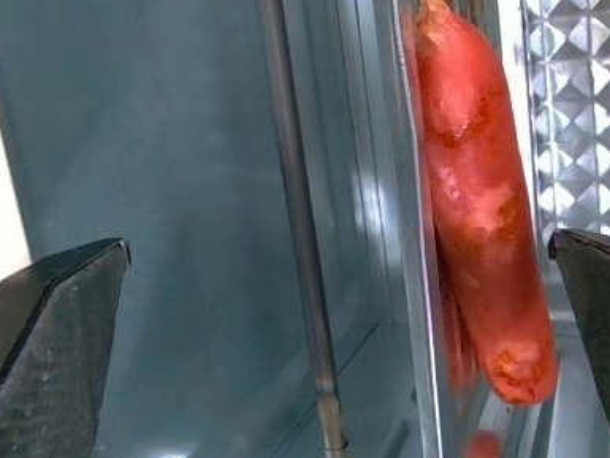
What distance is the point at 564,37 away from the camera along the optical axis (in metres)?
0.24

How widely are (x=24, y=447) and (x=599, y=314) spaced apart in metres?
0.08

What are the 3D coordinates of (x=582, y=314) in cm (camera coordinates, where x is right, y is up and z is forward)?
(4.3, -1.3, 9.9)

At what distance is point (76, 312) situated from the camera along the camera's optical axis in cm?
7.7

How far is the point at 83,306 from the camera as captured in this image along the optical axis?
80 millimetres

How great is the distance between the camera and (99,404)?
3.42 inches

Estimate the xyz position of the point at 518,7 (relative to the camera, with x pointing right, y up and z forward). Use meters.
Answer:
(0.083, 0.086, 0.241)

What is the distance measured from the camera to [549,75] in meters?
0.24

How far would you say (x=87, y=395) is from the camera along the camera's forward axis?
8.1 cm

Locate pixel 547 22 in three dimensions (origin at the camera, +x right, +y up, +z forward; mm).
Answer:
(93, 79, 239)

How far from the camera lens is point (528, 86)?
248 mm

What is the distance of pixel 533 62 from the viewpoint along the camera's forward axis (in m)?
0.24

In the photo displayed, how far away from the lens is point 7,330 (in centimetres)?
6.6
